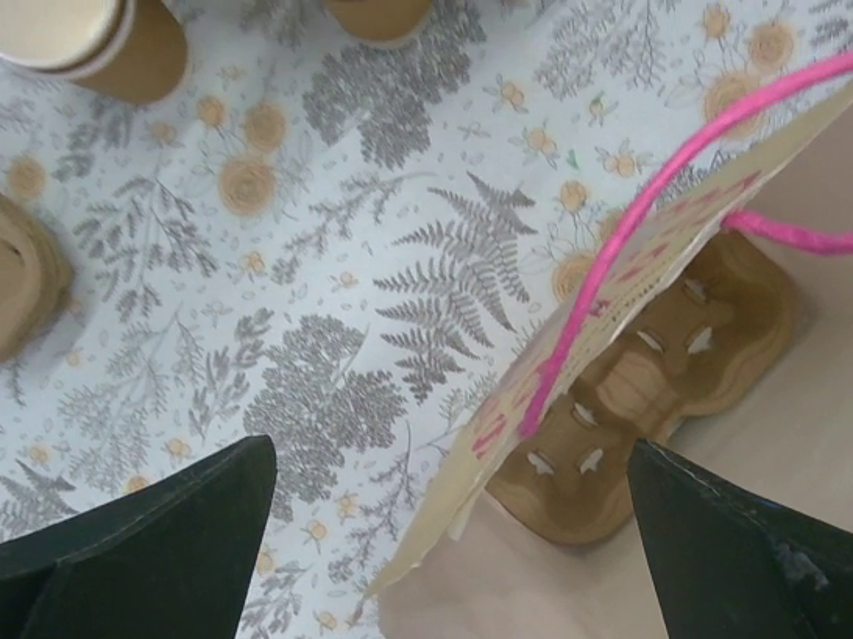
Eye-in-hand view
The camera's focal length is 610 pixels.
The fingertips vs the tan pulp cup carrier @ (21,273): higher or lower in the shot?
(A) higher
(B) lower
B
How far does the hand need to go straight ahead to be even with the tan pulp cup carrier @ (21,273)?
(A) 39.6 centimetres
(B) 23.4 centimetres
B
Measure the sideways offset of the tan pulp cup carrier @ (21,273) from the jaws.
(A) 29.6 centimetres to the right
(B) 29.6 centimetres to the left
B
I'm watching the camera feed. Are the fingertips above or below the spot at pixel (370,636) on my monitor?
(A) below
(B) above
B
